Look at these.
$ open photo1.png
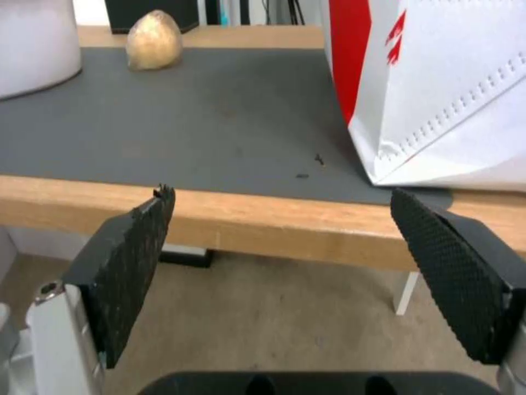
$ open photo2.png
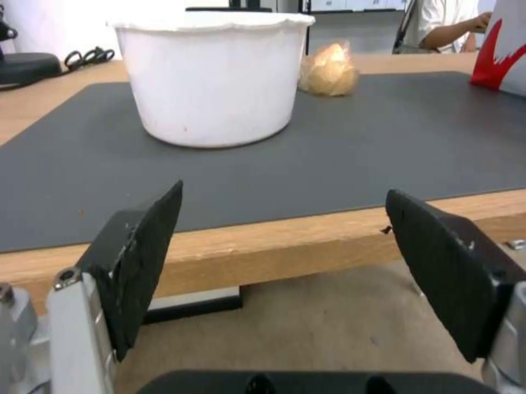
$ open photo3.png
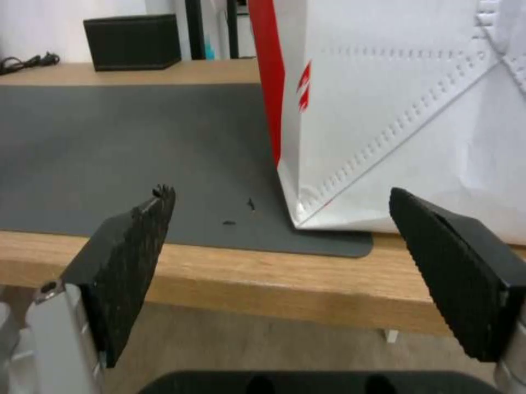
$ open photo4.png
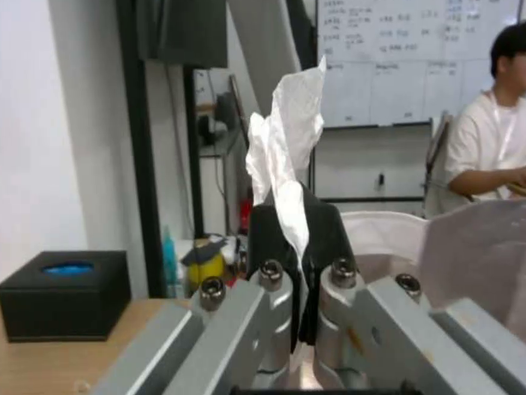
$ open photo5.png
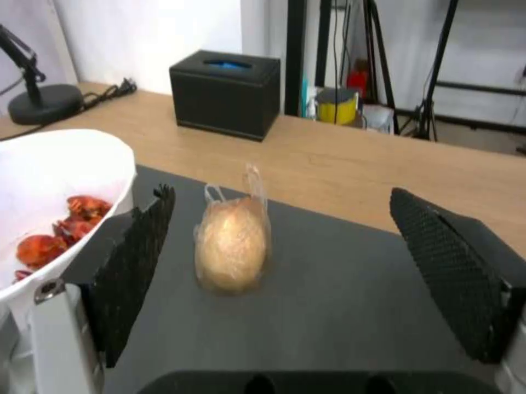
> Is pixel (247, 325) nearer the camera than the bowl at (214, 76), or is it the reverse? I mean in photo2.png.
The bowl at (214, 76).
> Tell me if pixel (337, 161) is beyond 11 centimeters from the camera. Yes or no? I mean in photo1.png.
Yes.
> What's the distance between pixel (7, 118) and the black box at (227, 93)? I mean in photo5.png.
55 centimeters.
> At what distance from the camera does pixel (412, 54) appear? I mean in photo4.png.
243 centimeters.
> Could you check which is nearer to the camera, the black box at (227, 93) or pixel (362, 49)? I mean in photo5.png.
The black box at (227, 93).
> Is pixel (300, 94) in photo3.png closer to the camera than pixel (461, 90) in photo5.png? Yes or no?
Yes.
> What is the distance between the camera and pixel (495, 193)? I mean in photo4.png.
142 centimeters.
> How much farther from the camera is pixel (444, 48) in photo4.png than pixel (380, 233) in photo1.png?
222 centimeters.
